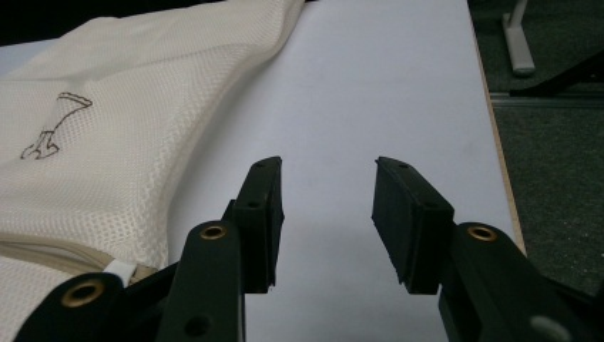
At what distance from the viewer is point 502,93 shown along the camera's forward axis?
1078 mm

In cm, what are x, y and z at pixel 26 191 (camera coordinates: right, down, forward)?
(-20.6, 1.6, 23.0)

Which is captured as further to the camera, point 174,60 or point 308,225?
point 174,60

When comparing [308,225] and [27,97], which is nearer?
[308,225]

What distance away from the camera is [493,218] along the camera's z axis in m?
0.148

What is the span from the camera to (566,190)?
0.803 m

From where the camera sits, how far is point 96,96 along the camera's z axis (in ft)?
0.947

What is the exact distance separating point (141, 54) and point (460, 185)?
0.363m

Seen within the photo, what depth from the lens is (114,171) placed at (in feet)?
0.741

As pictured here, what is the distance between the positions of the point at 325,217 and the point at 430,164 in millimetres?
68

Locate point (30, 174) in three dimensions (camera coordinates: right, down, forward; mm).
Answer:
(-216, 3, 245)

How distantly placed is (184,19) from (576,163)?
3.364 ft

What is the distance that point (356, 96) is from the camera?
0.755 feet

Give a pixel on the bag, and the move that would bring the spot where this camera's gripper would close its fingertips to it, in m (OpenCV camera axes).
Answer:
[107, 134], offset (-0.172, -0.037, 0.147)

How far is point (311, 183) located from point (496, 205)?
97 millimetres

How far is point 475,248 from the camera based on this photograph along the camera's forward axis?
6.4 centimetres

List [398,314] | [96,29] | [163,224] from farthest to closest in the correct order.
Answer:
[96,29] → [163,224] → [398,314]

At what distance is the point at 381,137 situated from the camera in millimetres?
198
